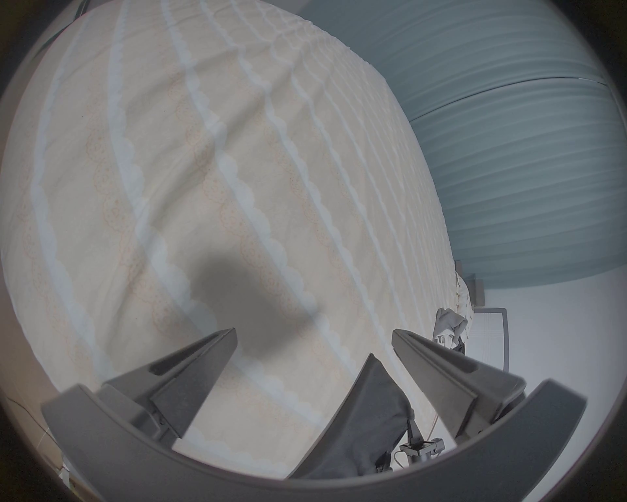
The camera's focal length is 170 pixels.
The photo places point (227,146) at a depth of 0.12 metres.
The real-world distance between point (294,165) and point (162,256) is approximately 0.15 metres.
Between point (162,256) and point (357,231), the more distant from the lens is point (357,231).
Comparing point (219,393) and point (294,165), the smaller distance from the camera belongs to point (219,393).
Of point (448,285) and point (216,158), the lower depth value goes to point (216,158).
From point (216,158) to point (448,285) it is 1.09 metres.
